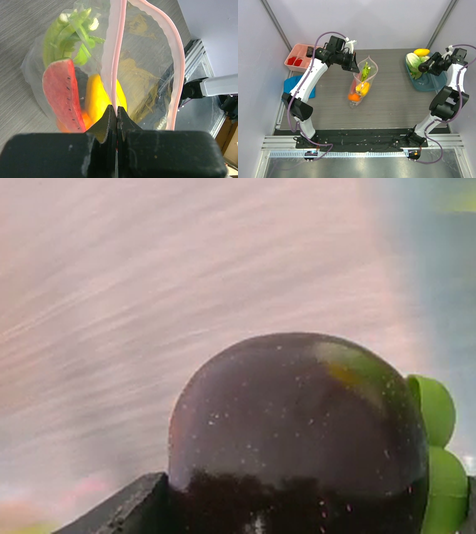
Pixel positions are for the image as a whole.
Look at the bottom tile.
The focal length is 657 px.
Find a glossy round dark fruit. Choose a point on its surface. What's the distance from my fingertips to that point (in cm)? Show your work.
Where the fingertips would meet: at (319, 489), depth: about 14.9 cm
Glossy round dark fruit: at (288, 486), depth: about 11.5 cm
Forward = object depth - fingertip depth = 11.5 - 14.9 = -3.4 cm
Right of the fingertips: about -0.5 cm
Down from the fingertips: about -0.5 cm
Distance = sqrt(forward^2 + right^2 + down^2) = sqrt((-3.4)^2 + (-0.5)^2 + (-0.5)^2) = 3.5 cm
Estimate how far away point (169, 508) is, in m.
0.131
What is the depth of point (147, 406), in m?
0.540
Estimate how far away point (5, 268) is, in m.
0.658
